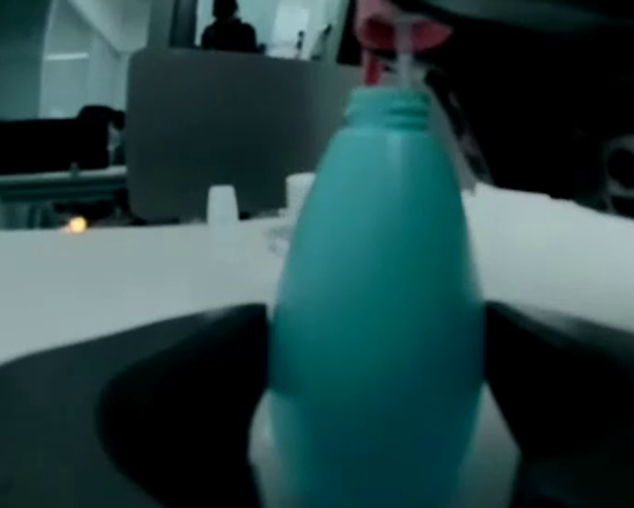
- Please report the distance between the lens and the teal plastic spray bottle at x=378, y=250. Roughly is fine. Use a full sentence.
- The range from the camera to the teal plastic spray bottle at x=378, y=250 is 6 cm.
- How far back from the lens is the spot at x=302, y=125? Roughly is fine. Use a full sentence.
- The spot at x=302, y=125 has a depth from the camera of 40 cm.
- Estimate how far from the lens the spot at x=177, y=45 is. Roughly is fine. Use a full sentence.
- The spot at x=177, y=45 has a depth from the camera of 60 cm.
- Tell me the distance from the viewpoint to the spot at x=240, y=233. Roughly is fine. Use a full sentence.
- In this image, the depth of the spot at x=240, y=233 is roughly 38 cm.
- Distance of the spot at x=225, y=278 from camera < 40 cm?
- yes
- Report the depth value at the spot at x=162, y=62. Roughly is fine. Use a full sentence.
- The image puts the spot at x=162, y=62 at a depth of 31 cm.
